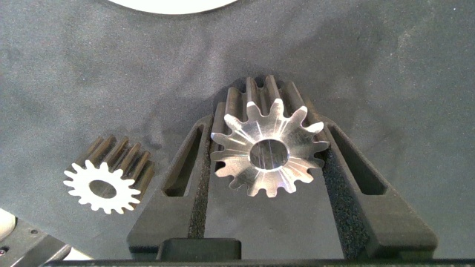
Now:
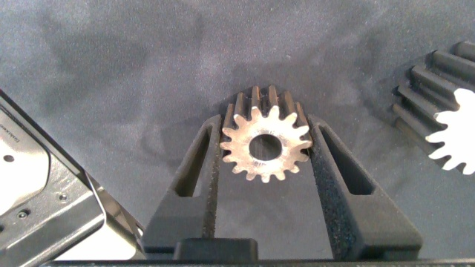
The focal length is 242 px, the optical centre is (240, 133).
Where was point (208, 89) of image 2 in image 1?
[71, 142]
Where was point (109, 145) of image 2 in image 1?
[21, 194]
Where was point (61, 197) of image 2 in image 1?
[32, 231]
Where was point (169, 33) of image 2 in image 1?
[20, 108]
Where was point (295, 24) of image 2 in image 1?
[107, 86]
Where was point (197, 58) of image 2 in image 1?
[51, 121]
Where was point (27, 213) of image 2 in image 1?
[6, 249]
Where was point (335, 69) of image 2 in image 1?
[157, 112]
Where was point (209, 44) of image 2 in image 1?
[54, 111]
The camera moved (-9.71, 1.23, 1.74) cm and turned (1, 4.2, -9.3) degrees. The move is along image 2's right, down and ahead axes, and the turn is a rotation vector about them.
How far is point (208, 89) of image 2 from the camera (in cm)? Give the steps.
Match in image 1: (71, 142)
Lens distortion: small
Without the rotation = (71, 142) rotated by (-1, -4.2, 9.3) degrees = (44, 116)
Shift in x = 44 - 208 = -164 px
Pixels from centre = 44 - 240 = -196 px
Depth = (focal length * move right - pixels from centre * move ahead) / shift = (242 * (-9.71) - (-196) * 1.74) / (-164) = (-2349.82 - (-341.04)) / (-164) = -2008.78 / (-164) = 12.2 cm
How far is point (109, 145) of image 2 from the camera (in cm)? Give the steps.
Match in image 1: (21, 194)
Lens distortion: small
Without the rotation = (21, 194) rotated by (-1, -4.2, 9.3) degrees = (-23, 163)
Shift in x = -23 - 109 = -132 px
Pixels from centre = -23 - 240 = -263 px
Depth = (focal length * move right - pixels from centre * move ahead) / shift = (242 * (-9.71) - (-263) * 1.74) / (-132) = (-2349.82 - (-457.62)) / (-132) = -1892.2 / (-132) = 14.3 cm
